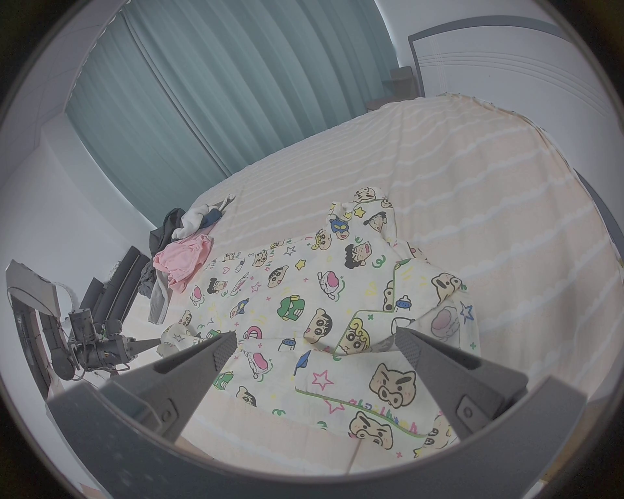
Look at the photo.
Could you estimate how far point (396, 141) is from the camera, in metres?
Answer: Estimated at 0.430 metres.
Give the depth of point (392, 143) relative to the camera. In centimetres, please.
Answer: About 44.0 centimetres.
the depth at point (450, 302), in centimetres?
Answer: Maybe 16.8 centimetres.
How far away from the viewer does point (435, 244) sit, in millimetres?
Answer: Looks like 230 millimetres.
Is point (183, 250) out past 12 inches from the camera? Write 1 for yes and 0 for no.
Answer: 1
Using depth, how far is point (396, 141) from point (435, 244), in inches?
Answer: That's roughly 15.2 inches.
